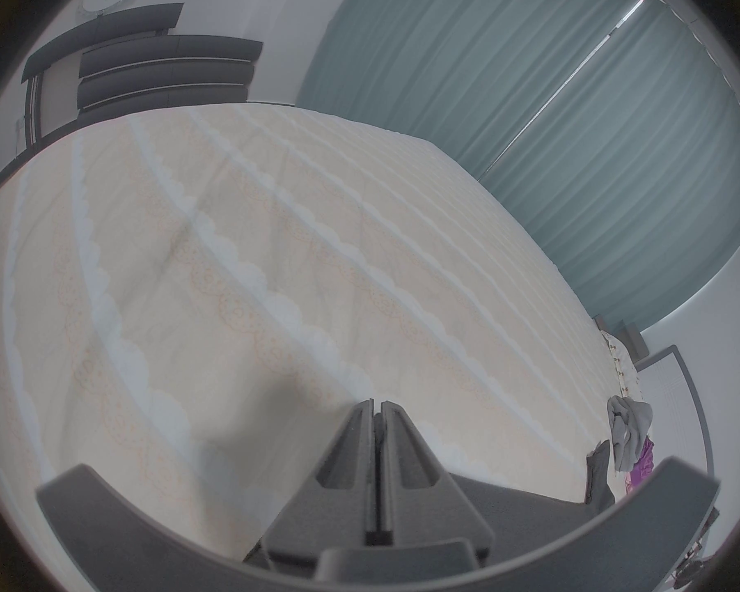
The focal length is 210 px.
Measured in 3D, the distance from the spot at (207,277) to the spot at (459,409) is 18 cm.
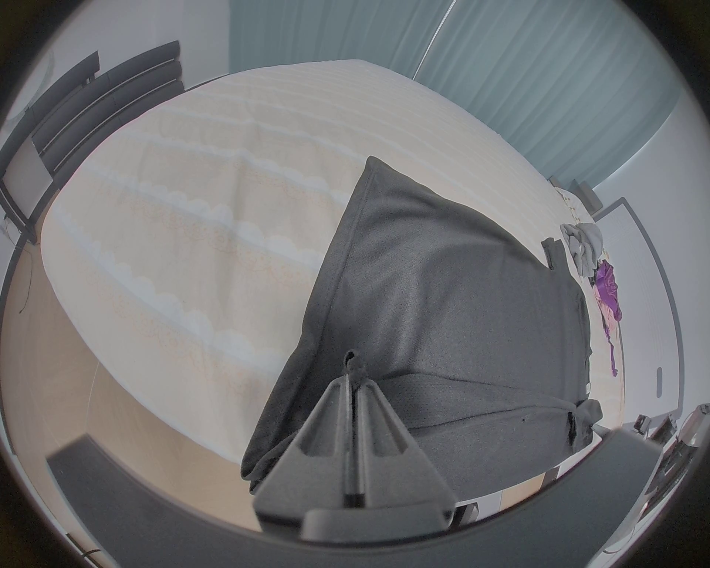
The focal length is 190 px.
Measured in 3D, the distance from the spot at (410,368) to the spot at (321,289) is 8 cm.
